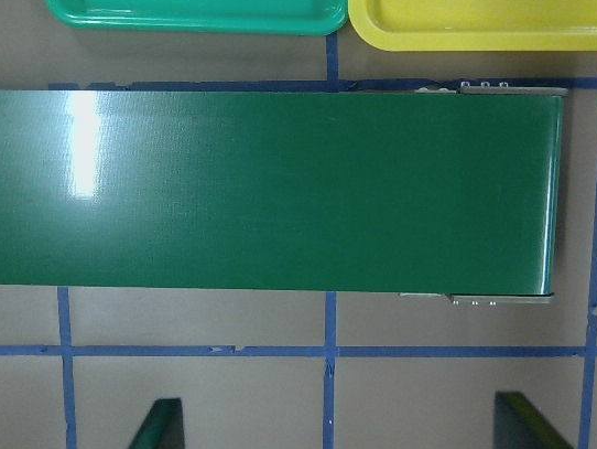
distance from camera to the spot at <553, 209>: 38.6 cm
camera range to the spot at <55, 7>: 41.4 cm
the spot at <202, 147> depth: 38.4 cm
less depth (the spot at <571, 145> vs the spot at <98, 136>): The spot at <98, 136>
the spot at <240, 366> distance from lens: 47.9 cm
